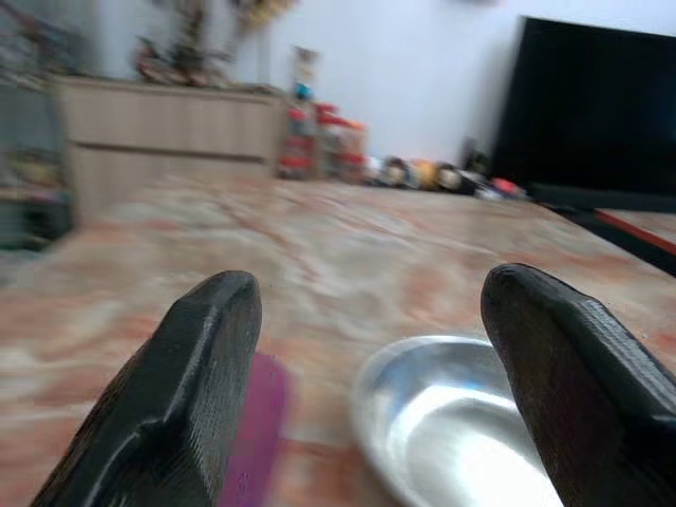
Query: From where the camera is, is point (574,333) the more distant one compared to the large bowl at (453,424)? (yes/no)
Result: no
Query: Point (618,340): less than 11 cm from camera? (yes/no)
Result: yes
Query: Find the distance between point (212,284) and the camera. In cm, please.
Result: about 8.8 cm
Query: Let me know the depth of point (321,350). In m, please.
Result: about 0.381 m
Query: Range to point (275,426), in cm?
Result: about 19.8 cm
